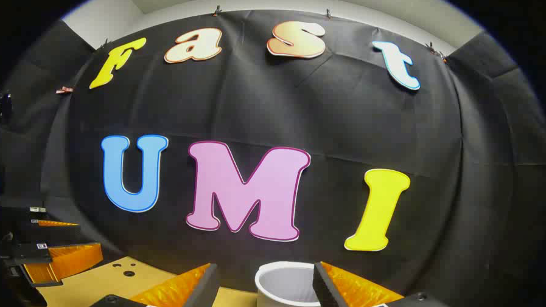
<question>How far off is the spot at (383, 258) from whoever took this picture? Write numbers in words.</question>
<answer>forty-five centimetres</answer>
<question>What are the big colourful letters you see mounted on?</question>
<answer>A black fabric-like backdrop.</answer>
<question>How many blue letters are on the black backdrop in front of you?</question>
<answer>Two.</answer>
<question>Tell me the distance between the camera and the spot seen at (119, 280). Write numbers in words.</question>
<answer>thirty-six centimetres</answer>
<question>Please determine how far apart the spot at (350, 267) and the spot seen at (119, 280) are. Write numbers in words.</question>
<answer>seventy-nine centimetres</answer>
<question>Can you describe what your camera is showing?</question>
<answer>A wide-angle view shows colourful letters spelling 'Fast UMI' on a black backdrop, with a white container and orange-and-black gripper fingers along the bottom.</answer>
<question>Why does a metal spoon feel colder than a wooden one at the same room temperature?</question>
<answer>Metal conducts heat away from your hand faster than wood does.</answer>
